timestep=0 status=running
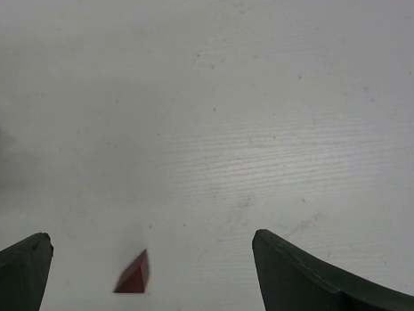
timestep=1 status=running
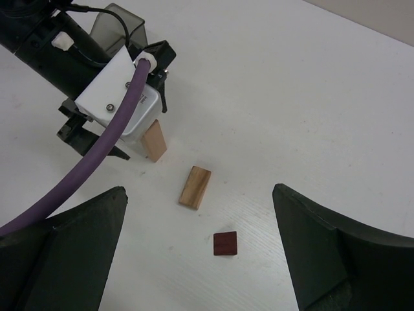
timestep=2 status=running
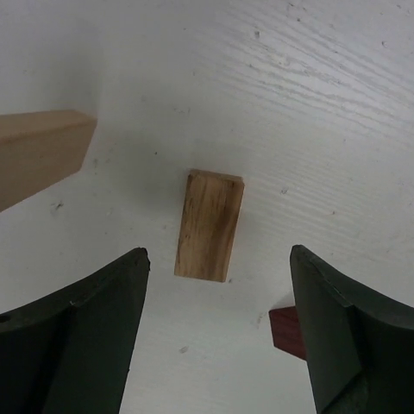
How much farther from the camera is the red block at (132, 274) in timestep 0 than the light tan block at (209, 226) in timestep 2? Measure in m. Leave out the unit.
0.154
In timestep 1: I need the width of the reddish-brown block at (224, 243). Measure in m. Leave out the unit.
0.033
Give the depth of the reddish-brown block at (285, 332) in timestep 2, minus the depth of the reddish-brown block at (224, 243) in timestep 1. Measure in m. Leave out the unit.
-0.133
